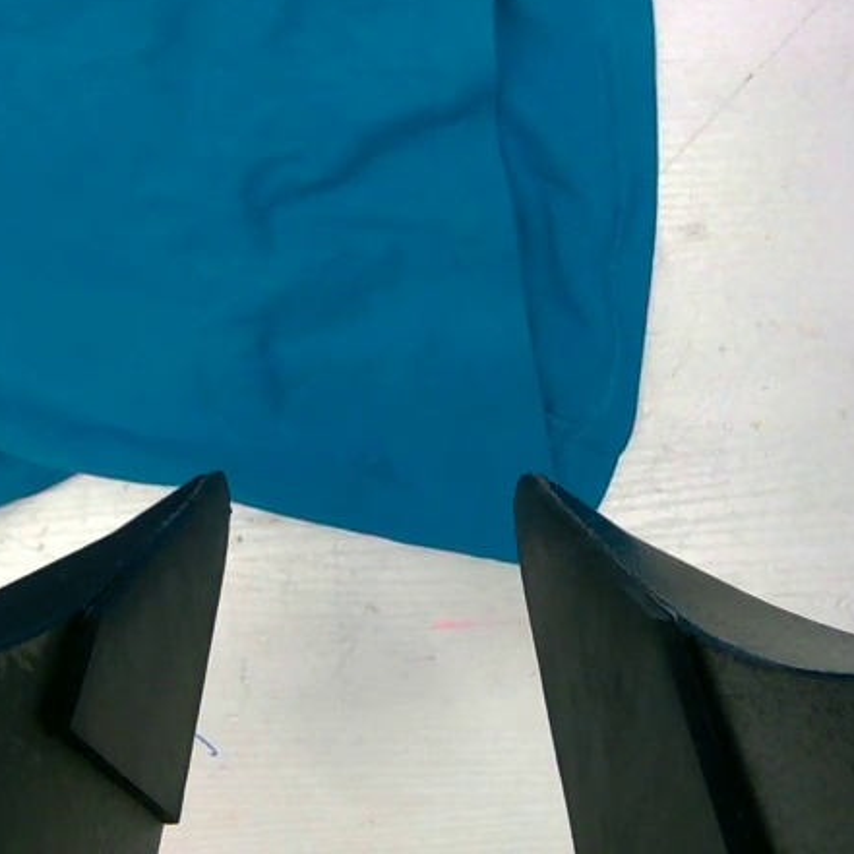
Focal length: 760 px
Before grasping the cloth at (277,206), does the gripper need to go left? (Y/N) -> Y.
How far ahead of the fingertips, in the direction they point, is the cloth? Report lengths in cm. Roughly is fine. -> 13 cm more.
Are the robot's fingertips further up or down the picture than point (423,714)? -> In the picture, the robot's fingertips appear further up.
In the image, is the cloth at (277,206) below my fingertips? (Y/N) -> N.
